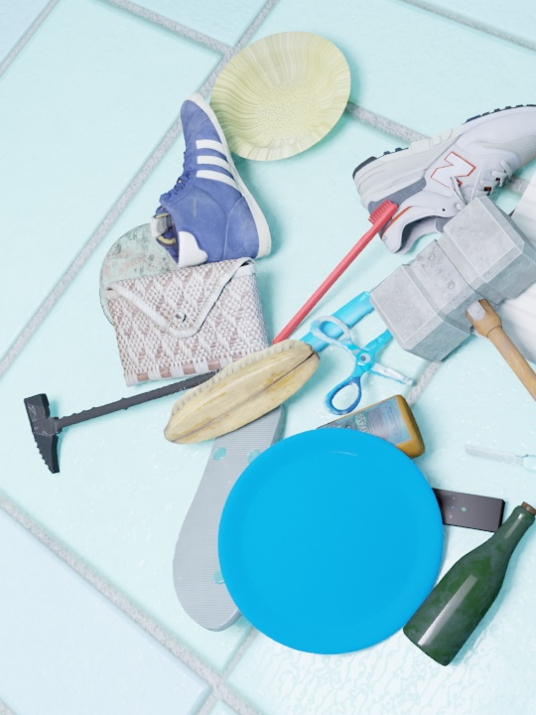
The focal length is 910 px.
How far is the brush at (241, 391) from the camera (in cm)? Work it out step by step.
Edge pixels: (164, 436), (315, 351)
True span across the line of sight ~ 18.8 cm
Span in the image = sqrt((315 - 164)**2 + (436 - 351)**2) = 173 px
Distance = focal length * true span / span in the image = 910 * 18.8 / 173 = 98.9 cm
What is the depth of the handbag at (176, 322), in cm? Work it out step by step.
Edge pixels: (115, 334), (261, 306)
True span across the line of sight ~ 17.0 cm
Span in the image = sqrt((261 - 115)**2 + (334 - 306)**2) = 149 px
Distance = focal length * true span / span in the image = 910 * 17.0 / 149 = 103.8 cm
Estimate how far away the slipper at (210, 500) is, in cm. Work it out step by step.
Edge pixels: (274, 410), (222, 631)
True span across the line of sight ~ 24.5 cm
Span in the image = sqrt((274 - 222)**2 + (631 - 410)**2) = 227 px
Distance = focal length * true span / span in the image = 910 * 24.5 / 227 = 98.2 cm
